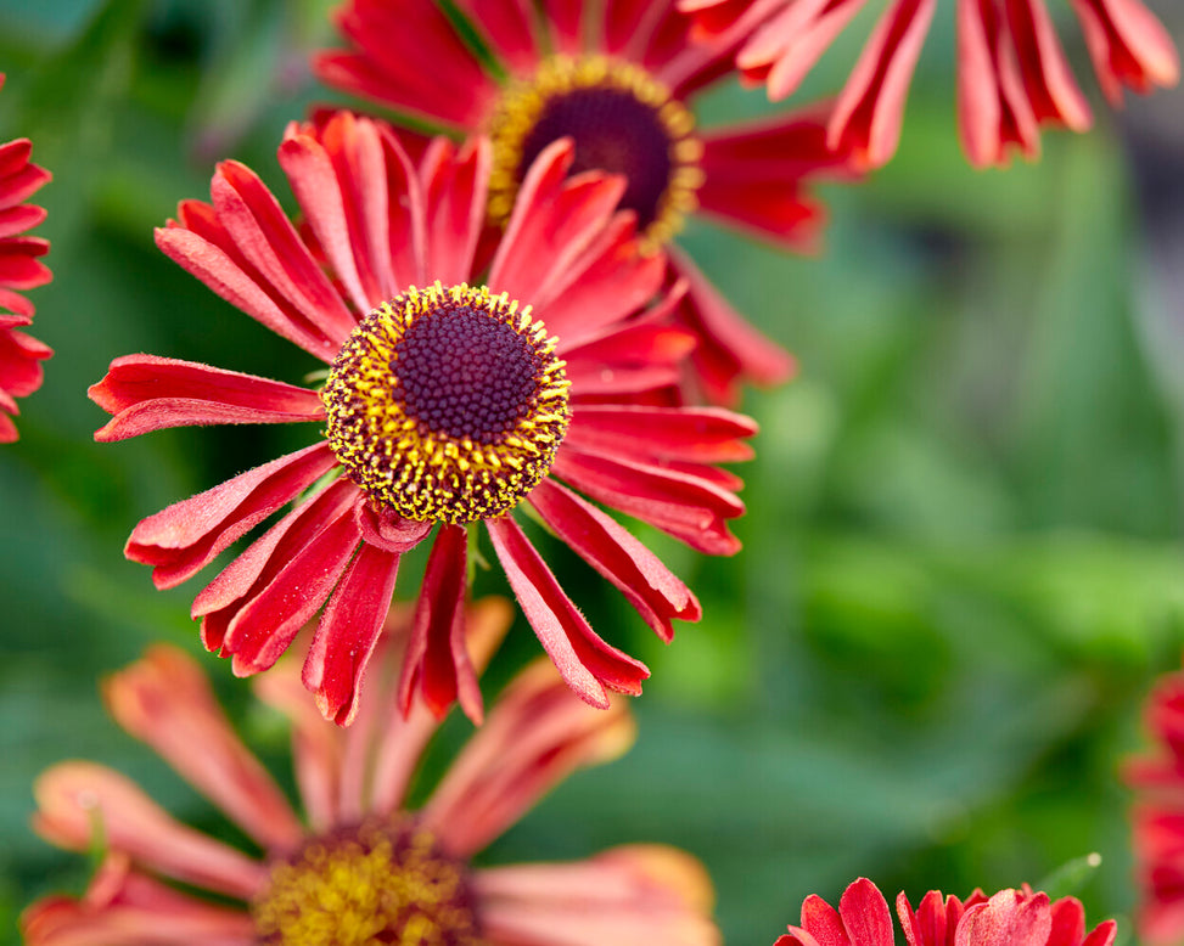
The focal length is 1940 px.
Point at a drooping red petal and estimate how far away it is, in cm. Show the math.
Pixel: (191, 397)
Endpoints: (87, 392), (320, 401)
Apparent size = √((320 − 87)² + (401 − 392)²) = 233 px
Physical size ≈ 2.0 cm
Depth = focal length × physical size / apparent size = 1940 × 2.0 / 233 = 16.7 cm
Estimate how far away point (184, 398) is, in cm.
16.7
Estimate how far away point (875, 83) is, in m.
0.198
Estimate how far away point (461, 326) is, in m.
0.172
